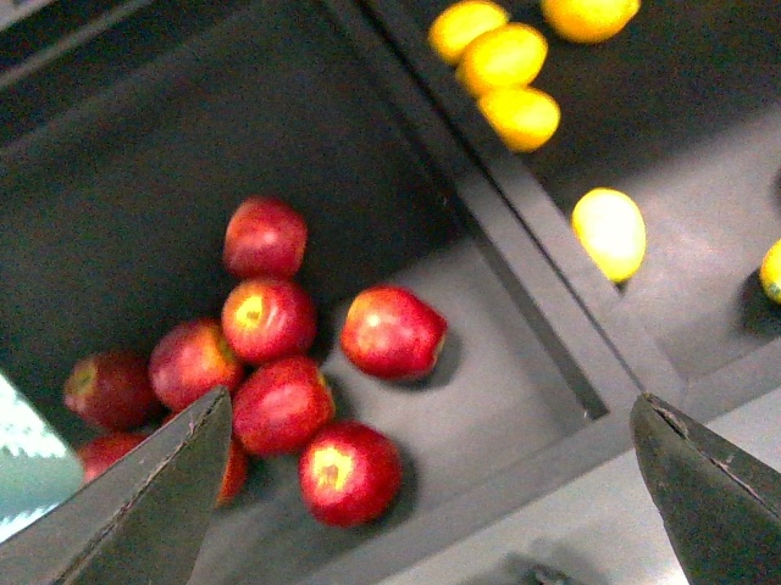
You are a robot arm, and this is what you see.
Input: Report the depth value at the pale yellow lemon at (609, 232).
A) 0.375 meters
B) 0.813 meters
C) 0.552 meters
Output: A
Input: Do I correct left or right to get aligned with the pale yellow lemon at (609, 232)?
A) left
B) right
Output: B
